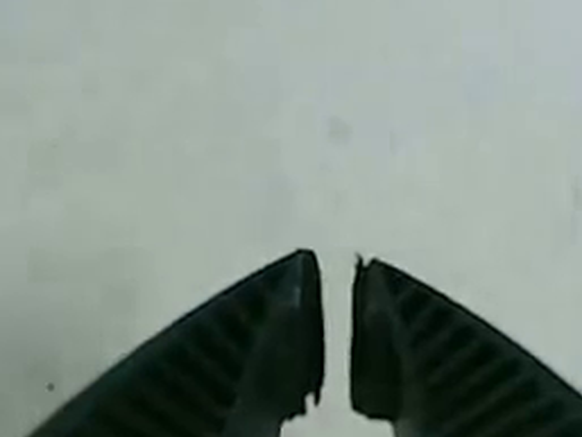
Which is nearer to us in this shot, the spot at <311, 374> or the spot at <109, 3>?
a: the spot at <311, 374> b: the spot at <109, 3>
a
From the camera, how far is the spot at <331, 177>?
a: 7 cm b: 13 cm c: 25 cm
c
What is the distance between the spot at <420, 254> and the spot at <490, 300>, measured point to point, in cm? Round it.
2 cm
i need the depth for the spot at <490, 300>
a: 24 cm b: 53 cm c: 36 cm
a
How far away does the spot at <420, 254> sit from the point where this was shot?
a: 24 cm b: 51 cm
a
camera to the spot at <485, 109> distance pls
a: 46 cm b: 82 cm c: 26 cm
c
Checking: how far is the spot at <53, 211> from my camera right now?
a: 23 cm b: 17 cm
a
